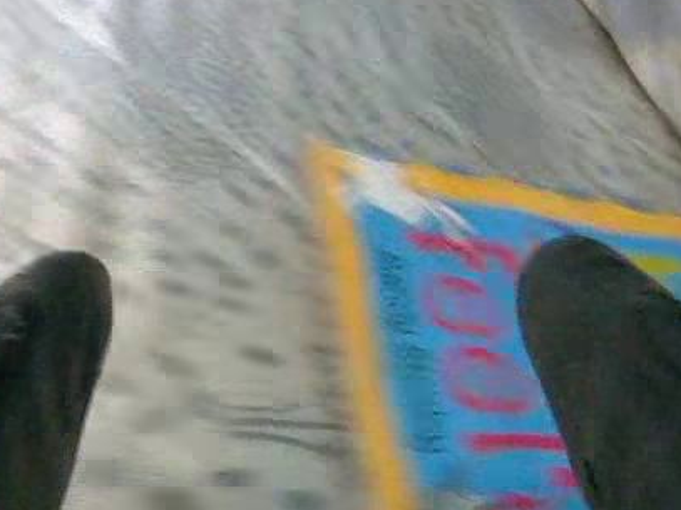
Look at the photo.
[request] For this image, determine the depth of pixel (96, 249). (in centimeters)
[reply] 18.5 centimeters.
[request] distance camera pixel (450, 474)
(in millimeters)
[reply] 174 millimeters.
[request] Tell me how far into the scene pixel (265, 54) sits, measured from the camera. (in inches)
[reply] 10.6 inches.
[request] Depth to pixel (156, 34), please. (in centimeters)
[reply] 25.8 centimeters.
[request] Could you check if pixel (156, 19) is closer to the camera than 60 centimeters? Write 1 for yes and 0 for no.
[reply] 1
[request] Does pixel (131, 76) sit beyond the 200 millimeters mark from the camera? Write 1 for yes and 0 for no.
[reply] 1
